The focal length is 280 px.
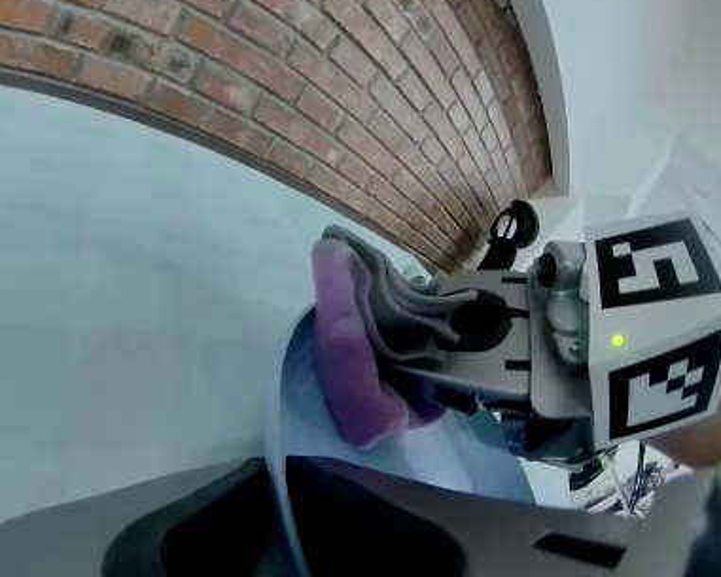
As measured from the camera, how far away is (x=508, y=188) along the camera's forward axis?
1168 mm

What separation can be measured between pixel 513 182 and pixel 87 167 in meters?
1.366

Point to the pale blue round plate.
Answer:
(286,451)

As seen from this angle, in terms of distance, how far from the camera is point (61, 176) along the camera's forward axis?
0.124 m

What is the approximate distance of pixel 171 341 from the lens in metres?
0.116

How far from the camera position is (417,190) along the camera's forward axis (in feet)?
2.848

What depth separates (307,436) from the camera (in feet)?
0.398

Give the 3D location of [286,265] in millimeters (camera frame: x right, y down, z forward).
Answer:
(-68, -22, 261)

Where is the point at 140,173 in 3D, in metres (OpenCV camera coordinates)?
(-0.188, -0.112, 0.198)

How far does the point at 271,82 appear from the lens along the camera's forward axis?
43.9 cm

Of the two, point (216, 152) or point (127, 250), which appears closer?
point (127, 250)

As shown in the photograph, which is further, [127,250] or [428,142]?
[428,142]

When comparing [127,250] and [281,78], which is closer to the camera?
[127,250]

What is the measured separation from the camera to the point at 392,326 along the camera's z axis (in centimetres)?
15.3

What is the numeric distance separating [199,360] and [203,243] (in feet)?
0.355

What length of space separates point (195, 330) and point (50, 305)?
0.075 meters

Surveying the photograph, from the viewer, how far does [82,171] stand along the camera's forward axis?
144 mm

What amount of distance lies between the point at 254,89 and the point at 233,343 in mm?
489
